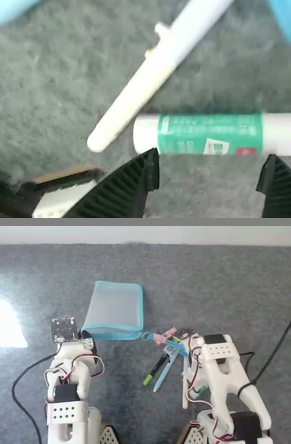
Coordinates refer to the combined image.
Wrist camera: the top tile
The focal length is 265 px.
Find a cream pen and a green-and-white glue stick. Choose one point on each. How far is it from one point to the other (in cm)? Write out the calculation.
Cream pen: pixel (164, 63), depth ≈ 12.0 cm
Green-and-white glue stick: pixel (222, 133), depth ≈ 13.6 cm
Offset across the image ≈ 4.4 cm
Depth offset = 13.6 − 12.0 = 1.6 cm
Distance = √(offset across the image² + depth offset²) = √(4.4² + 1.6²) = 4.7 cm
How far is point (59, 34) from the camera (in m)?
0.127
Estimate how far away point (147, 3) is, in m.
0.113
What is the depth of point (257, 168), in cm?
16.2
